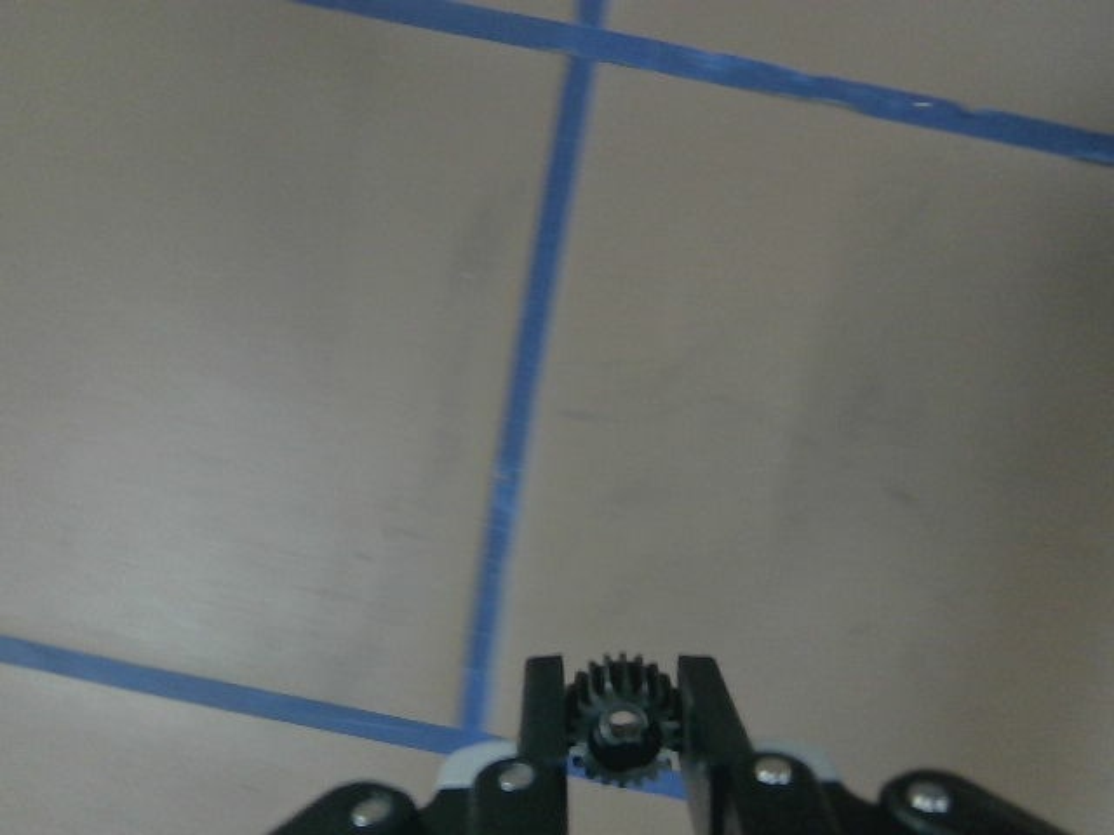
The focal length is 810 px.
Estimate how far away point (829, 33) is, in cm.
25.4
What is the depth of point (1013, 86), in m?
0.253
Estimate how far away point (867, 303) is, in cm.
26.0
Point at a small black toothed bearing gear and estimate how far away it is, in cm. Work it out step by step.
Location: (620, 703)
Opposite edges: (568, 724), (678, 715)
Apparent span = √((678 − 568)² + (724 − 715)²) = 110 px
Real span ≈ 1.8 cm
Distance = focal length × real span / apparent span = 810 × 1.8 / 110 = 13.3 cm
